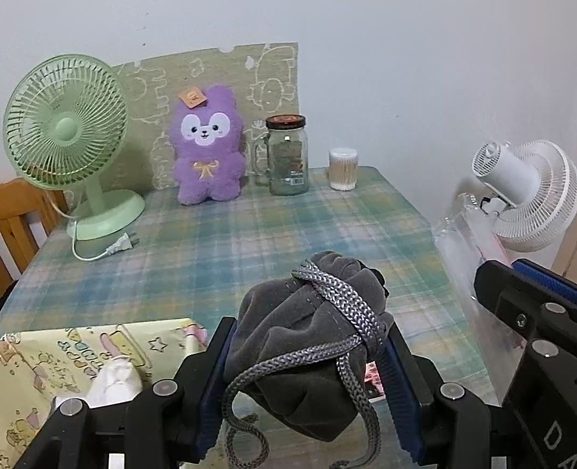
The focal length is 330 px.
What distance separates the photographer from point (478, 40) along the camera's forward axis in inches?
23.55

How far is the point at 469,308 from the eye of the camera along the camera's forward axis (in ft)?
0.42

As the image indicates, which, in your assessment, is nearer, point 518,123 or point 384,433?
point 384,433

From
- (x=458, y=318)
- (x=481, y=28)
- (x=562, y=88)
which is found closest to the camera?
(x=458, y=318)

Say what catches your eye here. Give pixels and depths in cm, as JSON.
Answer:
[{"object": "bench", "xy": [249, 241], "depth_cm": 48.6}, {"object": "grey drawstring pouch", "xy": [313, 348], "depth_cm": 8.7}]

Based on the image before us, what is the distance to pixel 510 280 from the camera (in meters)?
0.10

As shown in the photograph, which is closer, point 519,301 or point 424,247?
point 519,301

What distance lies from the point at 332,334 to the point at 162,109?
63.6cm

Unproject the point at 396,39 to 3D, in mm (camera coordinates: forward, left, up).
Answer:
(588, -225, 418)

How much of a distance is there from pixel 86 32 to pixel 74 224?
38.3cm

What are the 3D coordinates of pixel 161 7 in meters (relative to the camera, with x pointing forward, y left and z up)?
(0.486, 0.247, 0.433)

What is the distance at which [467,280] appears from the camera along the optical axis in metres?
0.13

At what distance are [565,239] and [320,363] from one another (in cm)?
136.5

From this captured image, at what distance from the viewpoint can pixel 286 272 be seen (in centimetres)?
42.2

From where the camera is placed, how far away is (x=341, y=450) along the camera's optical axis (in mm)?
221

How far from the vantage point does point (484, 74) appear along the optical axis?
25.47 inches

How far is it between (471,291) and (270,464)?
203 mm

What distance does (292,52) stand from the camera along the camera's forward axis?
0.58 meters
